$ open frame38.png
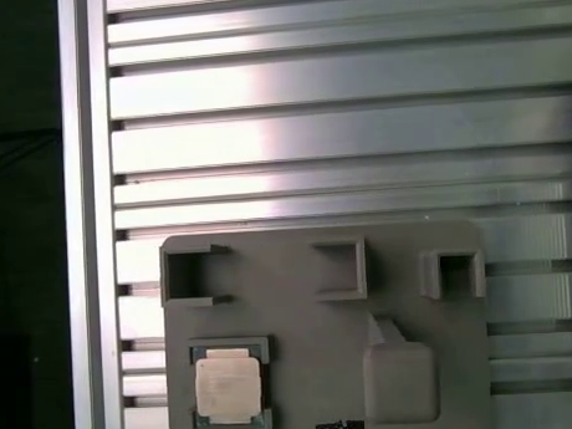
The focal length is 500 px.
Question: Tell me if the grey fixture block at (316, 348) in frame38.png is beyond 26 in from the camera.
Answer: no

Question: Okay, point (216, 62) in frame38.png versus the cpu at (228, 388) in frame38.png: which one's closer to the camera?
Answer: cpu at (228, 388) in frame38.png

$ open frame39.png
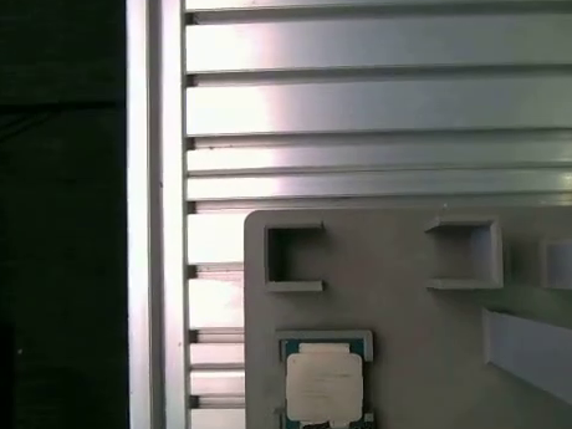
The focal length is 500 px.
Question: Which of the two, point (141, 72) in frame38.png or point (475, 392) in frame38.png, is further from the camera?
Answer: point (141, 72) in frame38.png

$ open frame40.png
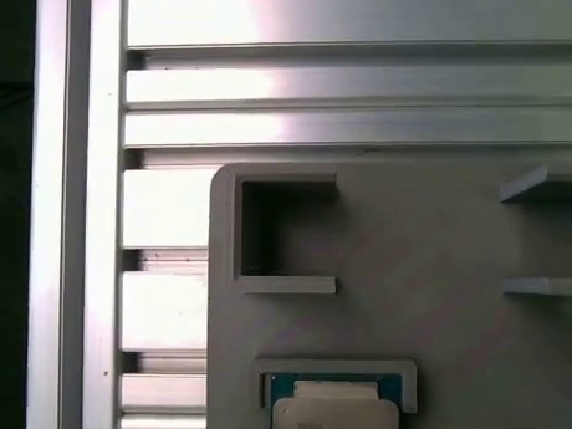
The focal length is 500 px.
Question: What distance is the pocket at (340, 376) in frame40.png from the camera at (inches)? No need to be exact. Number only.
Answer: 7

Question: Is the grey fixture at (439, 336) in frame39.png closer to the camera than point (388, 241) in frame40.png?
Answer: no

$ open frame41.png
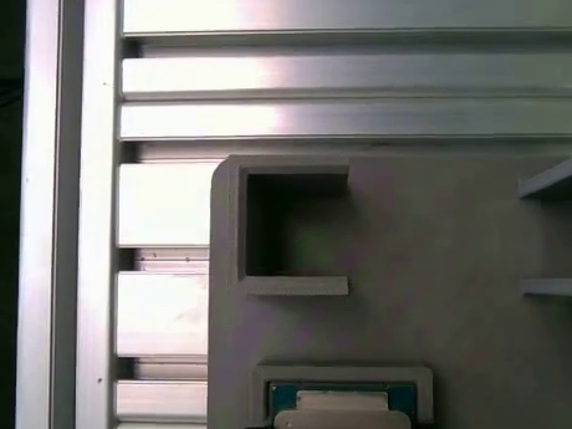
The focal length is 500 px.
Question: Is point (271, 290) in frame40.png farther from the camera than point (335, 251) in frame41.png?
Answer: no

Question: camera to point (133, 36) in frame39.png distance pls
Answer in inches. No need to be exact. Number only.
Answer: 13

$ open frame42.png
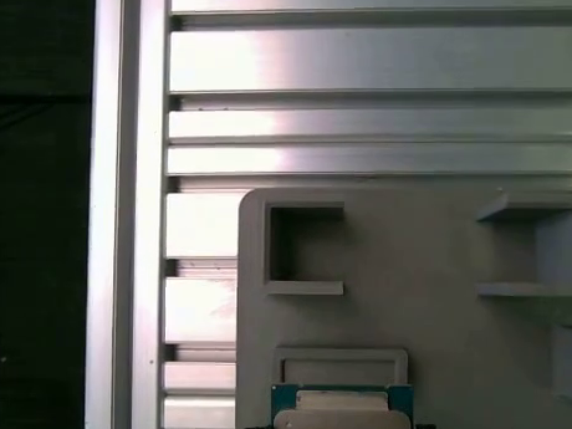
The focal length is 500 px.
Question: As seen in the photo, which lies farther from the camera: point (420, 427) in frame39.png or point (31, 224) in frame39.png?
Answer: point (31, 224) in frame39.png

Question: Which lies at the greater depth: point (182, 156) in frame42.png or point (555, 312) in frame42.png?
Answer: point (182, 156) in frame42.png

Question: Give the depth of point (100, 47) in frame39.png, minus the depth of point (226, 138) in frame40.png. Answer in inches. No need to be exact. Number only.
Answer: 41

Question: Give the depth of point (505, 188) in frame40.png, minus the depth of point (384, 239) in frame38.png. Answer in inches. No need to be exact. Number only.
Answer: -6

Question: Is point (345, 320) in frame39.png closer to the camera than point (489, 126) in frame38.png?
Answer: yes

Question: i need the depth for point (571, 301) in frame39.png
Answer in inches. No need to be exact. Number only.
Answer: 11

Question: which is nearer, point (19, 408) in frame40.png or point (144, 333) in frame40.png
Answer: point (144, 333) in frame40.png

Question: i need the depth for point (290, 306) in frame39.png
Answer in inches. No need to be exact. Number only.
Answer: 12

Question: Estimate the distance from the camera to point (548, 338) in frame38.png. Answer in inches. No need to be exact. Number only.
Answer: 12

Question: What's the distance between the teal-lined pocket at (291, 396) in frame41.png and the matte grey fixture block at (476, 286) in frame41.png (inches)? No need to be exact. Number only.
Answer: 3

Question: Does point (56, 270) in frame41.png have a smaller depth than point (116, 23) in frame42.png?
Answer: yes

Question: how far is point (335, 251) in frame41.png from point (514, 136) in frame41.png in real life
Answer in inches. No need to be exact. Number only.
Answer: 3

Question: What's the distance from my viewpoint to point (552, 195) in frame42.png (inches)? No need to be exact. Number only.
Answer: 7

